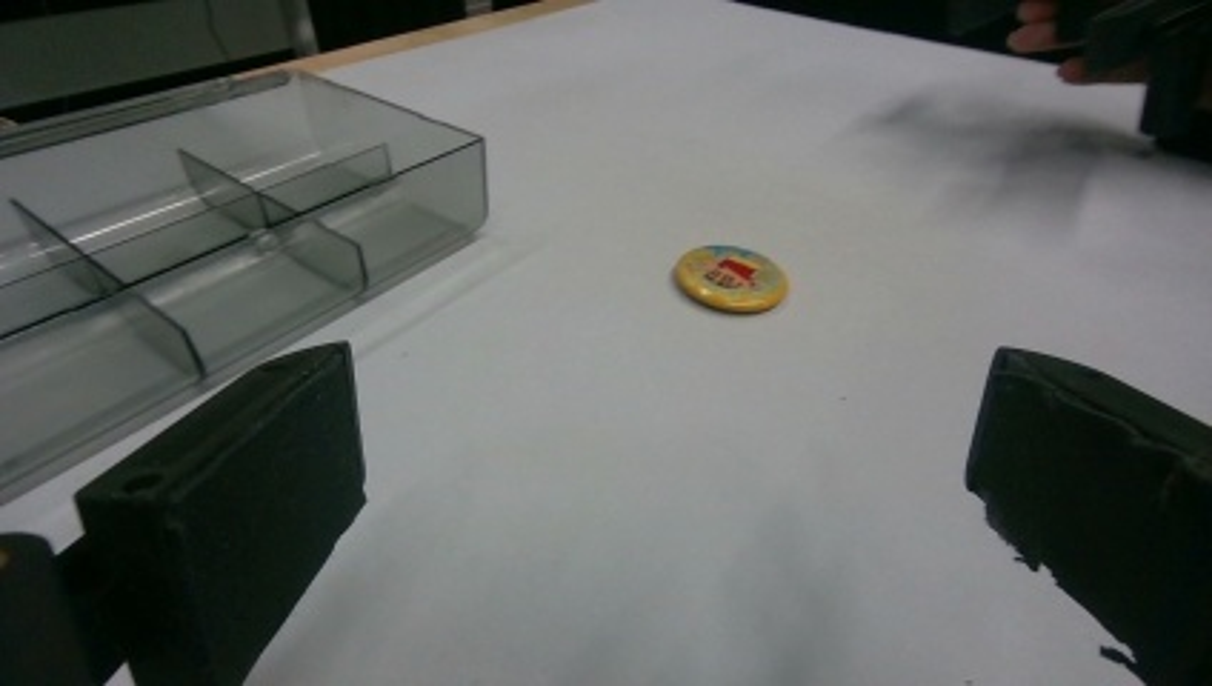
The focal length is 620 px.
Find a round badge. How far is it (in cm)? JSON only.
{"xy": [724, 275], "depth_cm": 24.2}
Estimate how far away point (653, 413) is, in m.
0.20
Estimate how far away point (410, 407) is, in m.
0.19
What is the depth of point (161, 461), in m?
0.06
